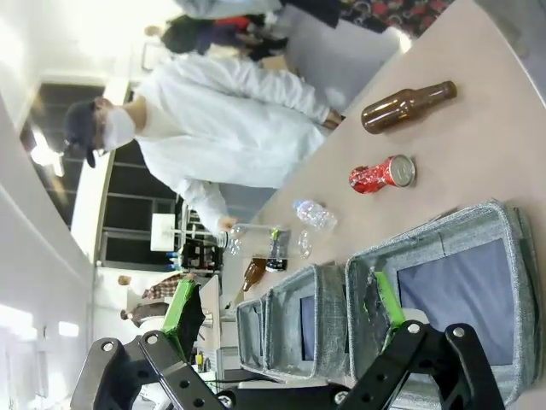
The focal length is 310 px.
* **front-most of the red can near column 381, row 175, the spot at pixel column 43, row 104:** The red can near column 381, row 175
* **measured depth of the spot at pixel column 170, row 243:** 5.11 metres
* **the spot at pixel column 143, row 177 observed depth:** 4.68 metres
* **viewer distance to the spot at pixel column 503, row 377:** 0.26 metres
